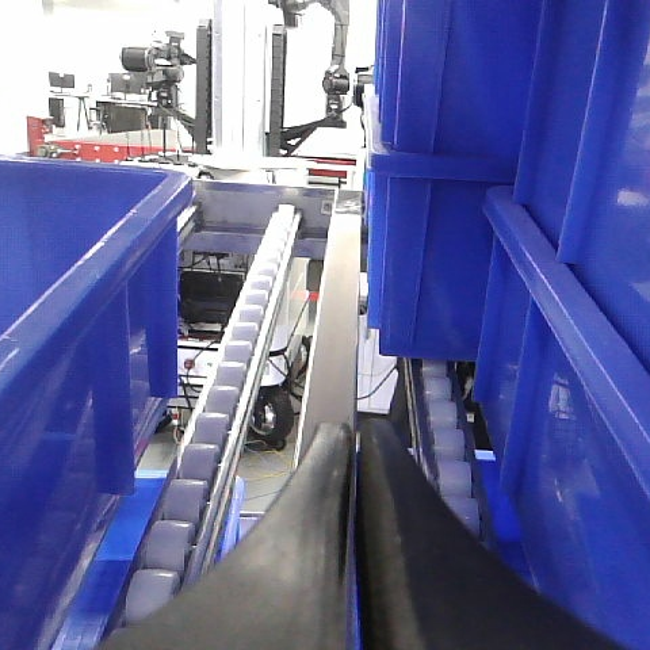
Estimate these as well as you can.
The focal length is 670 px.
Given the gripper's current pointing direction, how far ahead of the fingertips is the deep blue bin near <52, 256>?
The deep blue bin near <52, 256>: 0.350 metres.

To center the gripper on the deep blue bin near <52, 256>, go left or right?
I'm going with left.

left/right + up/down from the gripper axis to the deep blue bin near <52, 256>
It's 0.207 metres to the left and 0.067 metres down.

